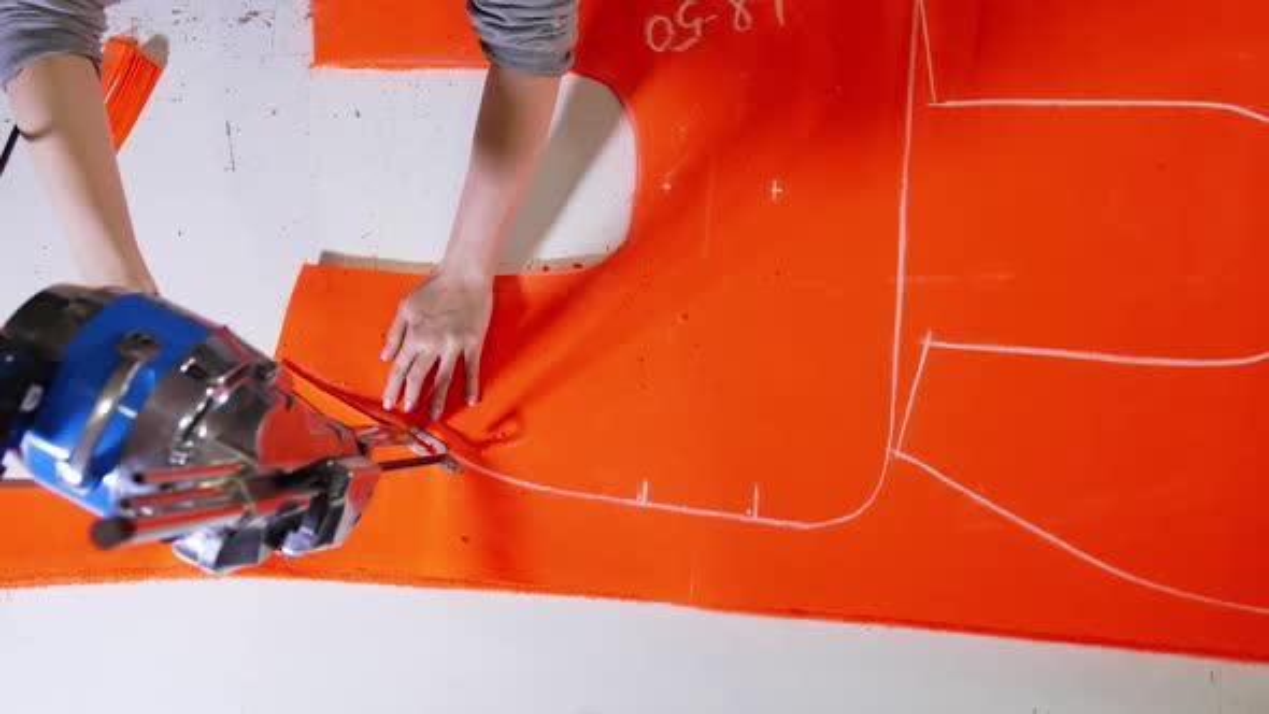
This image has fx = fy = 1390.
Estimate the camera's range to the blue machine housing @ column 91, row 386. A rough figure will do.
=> 38 inches
